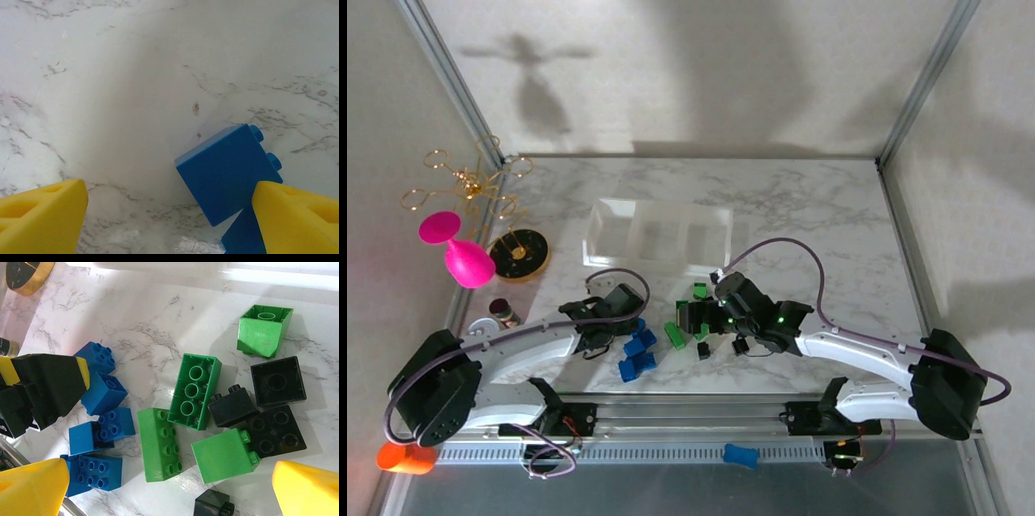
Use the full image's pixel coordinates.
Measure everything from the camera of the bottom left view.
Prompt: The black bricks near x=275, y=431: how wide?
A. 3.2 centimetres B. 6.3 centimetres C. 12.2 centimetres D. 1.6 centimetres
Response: A

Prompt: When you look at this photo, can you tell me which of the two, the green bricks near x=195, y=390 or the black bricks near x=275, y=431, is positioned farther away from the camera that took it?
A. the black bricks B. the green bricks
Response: B

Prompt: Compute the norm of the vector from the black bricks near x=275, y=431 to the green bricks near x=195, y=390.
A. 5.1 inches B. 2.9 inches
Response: B

